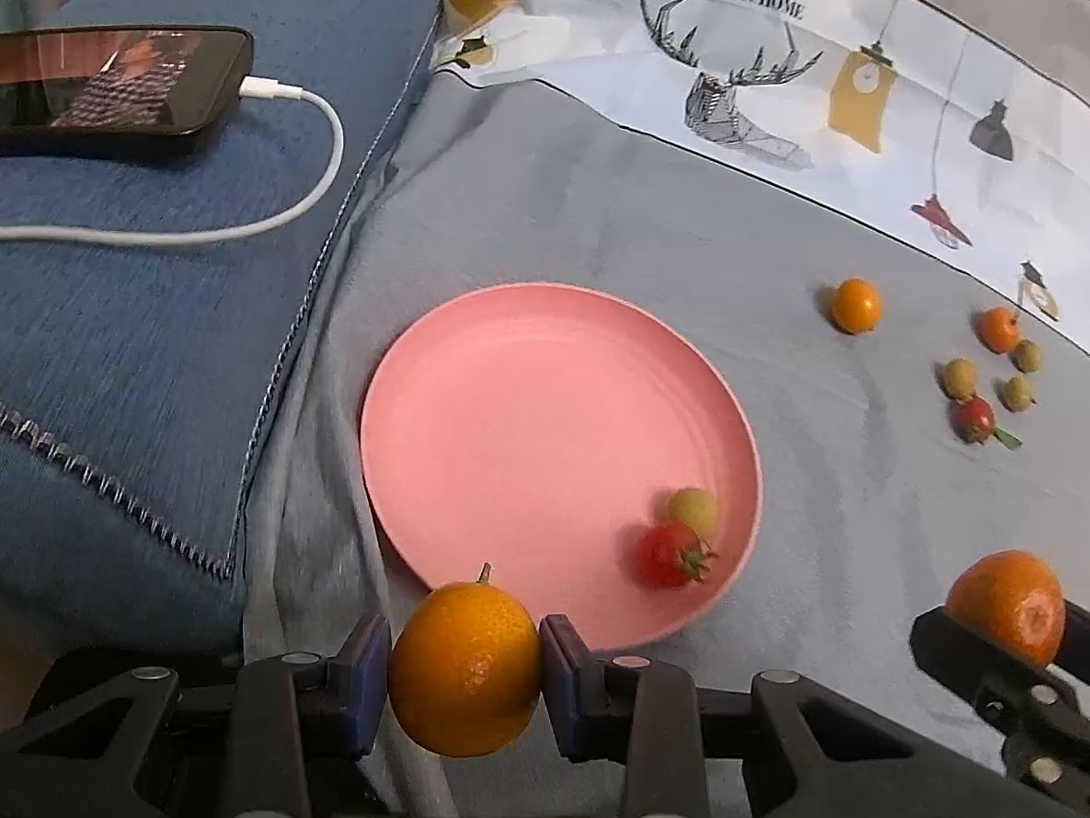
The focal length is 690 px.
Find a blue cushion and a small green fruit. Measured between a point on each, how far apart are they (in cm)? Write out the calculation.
Blue cushion: at (73, 328), depth ≈ 18.0 cm
Small green fruit: at (693, 505), depth ≈ 31.9 cm
Gap in the image plane ≈ 23.6 cm
Depth gap = 31.9 - 18.0 = 13.9 cm
Distance = √(gap in the image plane² + depth gap²) = √(23.6² + 13.9²) = 27.4 cm
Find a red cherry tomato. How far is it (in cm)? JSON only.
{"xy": [671, 553], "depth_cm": 30.8}
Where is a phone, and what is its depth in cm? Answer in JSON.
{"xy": [58, 89], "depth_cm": 19.5}
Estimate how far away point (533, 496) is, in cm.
33.1
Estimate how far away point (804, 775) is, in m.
0.066
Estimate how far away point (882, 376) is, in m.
0.416
